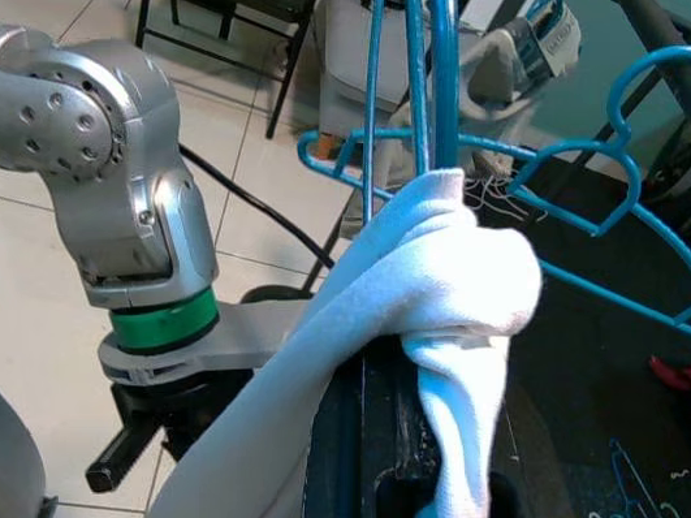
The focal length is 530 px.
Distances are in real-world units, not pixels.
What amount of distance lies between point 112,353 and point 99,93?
135 mm

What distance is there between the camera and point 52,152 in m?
0.234

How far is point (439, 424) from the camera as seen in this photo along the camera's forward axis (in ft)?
0.212

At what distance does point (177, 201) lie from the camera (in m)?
0.261

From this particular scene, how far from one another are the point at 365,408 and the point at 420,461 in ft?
0.034

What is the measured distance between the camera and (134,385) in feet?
0.930

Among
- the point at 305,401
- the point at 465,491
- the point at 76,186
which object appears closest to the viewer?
the point at 465,491

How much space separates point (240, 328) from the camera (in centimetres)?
29.4

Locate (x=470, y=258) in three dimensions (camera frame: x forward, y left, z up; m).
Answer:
(0.066, -0.016, 0.000)

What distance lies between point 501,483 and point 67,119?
9.06 inches

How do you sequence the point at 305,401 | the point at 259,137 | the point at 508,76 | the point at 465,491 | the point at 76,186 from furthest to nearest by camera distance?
the point at 259,137 → the point at 508,76 → the point at 76,186 → the point at 305,401 → the point at 465,491

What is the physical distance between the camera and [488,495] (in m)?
0.062

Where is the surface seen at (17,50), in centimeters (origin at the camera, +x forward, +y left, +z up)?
(23.7, 14.8, 9.4)

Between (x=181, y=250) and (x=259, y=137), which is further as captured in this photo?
(x=259, y=137)

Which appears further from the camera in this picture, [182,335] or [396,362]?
[182,335]

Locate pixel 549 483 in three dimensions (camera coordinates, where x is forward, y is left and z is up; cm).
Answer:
(7.0, -2.7, -3.0)

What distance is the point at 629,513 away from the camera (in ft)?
3.751

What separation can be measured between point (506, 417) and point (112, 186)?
222mm

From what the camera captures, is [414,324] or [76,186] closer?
[414,324]

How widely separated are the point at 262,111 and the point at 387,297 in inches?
63.41

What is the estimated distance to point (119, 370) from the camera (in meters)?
0.277

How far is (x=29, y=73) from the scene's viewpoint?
0.229 meters

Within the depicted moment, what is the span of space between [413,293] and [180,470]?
0.108 m
